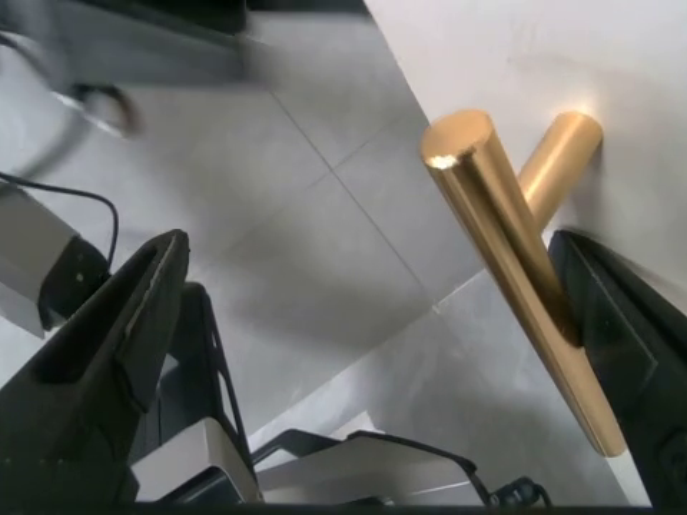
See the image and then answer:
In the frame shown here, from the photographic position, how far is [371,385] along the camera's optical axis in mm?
939

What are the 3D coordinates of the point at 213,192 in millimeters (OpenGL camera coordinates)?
(-177, 89, -636)

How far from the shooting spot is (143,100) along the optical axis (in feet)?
1.760

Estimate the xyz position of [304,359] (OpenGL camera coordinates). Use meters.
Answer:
(-0.077, -0.199, -0.911)

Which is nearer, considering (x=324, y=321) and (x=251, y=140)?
(x=251, y=140)

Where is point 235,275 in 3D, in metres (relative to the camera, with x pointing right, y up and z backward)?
(-0.172, -0.028, -0.742)

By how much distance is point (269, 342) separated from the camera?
0.856 meters

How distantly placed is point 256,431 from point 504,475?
0.526m

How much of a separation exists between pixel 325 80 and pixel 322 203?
0.597 ft

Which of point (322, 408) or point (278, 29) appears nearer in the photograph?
point (278, 29)

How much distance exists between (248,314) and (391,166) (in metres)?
0.345

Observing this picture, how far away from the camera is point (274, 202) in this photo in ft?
2.211

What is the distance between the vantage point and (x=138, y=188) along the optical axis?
23.68 inches

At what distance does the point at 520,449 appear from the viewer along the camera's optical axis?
2.351ft

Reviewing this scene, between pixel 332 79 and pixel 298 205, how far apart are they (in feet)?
0.612

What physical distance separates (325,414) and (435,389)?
24.4 cm

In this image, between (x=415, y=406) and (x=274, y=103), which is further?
(x=415, y=406)

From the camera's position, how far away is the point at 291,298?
2.635 ft

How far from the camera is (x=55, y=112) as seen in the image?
51.9cm

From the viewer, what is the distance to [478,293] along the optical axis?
91.5cm

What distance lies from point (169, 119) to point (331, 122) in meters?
0.202
